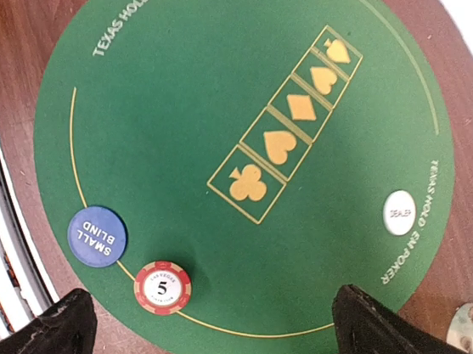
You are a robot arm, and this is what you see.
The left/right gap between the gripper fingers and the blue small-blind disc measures 9.0 centimeters left.
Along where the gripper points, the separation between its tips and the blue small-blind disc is 10.3 centimeters.
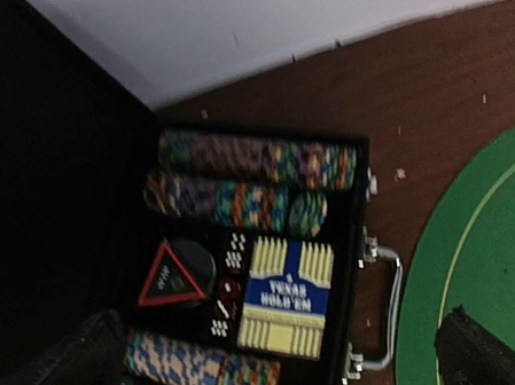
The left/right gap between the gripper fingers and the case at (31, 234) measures 18.0 centimeters left.
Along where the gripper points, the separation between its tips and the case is 12.1 centimeters.
